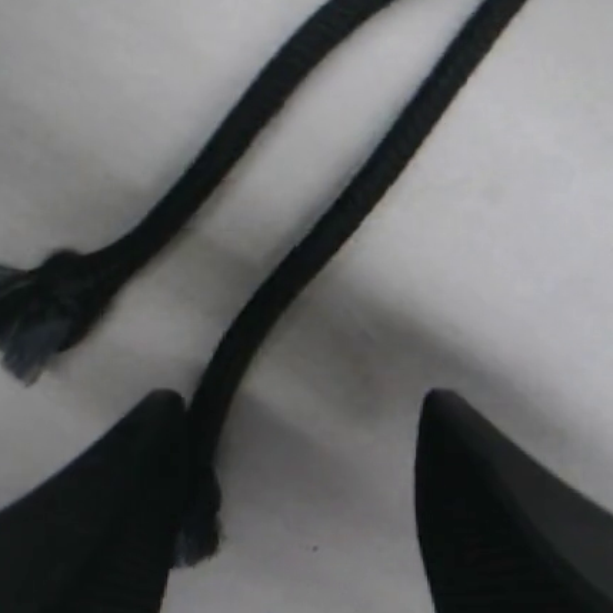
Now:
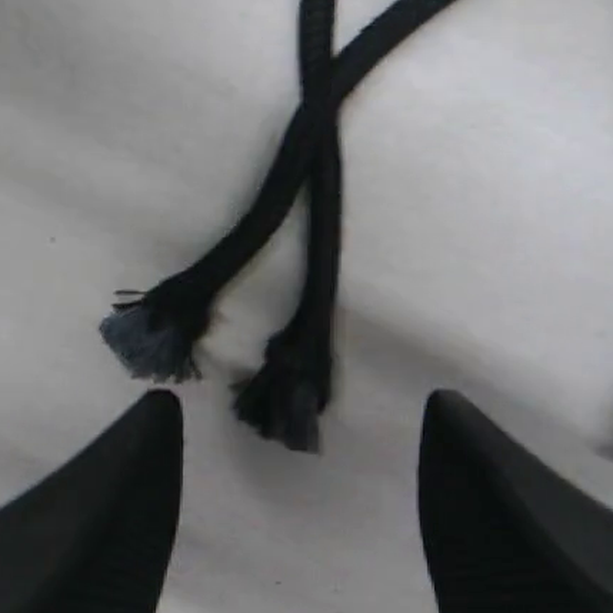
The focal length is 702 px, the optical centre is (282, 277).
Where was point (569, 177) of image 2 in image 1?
out of view
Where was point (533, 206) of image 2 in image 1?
out of view
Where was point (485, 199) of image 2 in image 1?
out of view
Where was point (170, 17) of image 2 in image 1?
[490, 353]
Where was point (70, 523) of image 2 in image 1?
on the gripper
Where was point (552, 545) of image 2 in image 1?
on the gripper
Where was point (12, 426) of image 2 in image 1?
out of view
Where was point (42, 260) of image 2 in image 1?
[305, 566]
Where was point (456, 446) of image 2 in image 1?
on the gripper
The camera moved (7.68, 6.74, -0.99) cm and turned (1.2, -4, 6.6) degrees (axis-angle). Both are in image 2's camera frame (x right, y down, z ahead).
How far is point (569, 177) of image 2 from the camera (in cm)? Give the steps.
In image 1: out of view, so can't triangulate
Depth ≈ 14.6 cm
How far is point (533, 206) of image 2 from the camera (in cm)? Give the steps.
In image 1: out of view, so can't triangulate
Depth ≈ 14.8 cm
